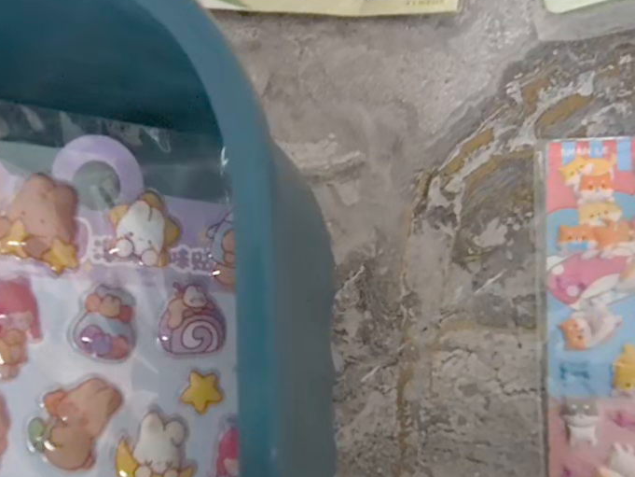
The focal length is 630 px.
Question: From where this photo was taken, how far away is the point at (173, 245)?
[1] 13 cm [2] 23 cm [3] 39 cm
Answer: [1]

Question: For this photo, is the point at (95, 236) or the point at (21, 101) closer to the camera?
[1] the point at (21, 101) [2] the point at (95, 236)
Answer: [2]

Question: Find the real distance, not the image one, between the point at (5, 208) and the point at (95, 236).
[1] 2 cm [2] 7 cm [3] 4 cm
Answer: [1]

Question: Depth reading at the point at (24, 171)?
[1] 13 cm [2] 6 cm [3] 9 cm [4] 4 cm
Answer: [1]

